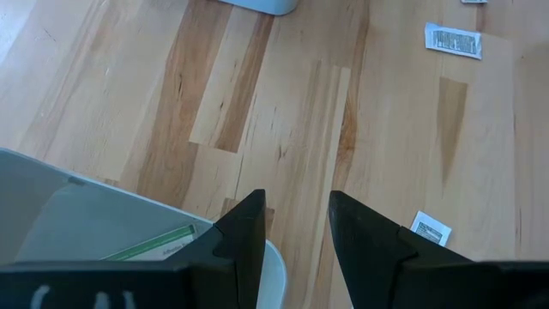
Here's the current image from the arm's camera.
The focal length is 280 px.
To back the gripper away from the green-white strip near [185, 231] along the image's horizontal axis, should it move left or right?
right
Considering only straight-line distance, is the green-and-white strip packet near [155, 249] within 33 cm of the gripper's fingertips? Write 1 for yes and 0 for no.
1
